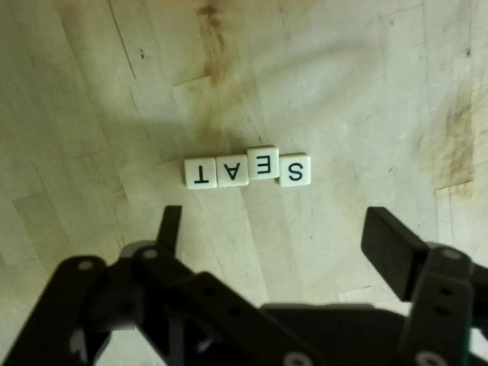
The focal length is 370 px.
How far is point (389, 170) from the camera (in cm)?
22.8
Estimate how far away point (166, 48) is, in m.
0.204
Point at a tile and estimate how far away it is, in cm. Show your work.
Position in the image: (232, 164)
Edge pixels: (231, 155), (233, 186)
Size in pixels = √((233 - 231)² + (186 - 155)²) = 31 px
Physical size ≈ 1.9 cm
Depth = focal length · physical size / size in pixels = 370 · 1.9 / 31 = 22.7 cm
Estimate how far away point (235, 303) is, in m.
0.088
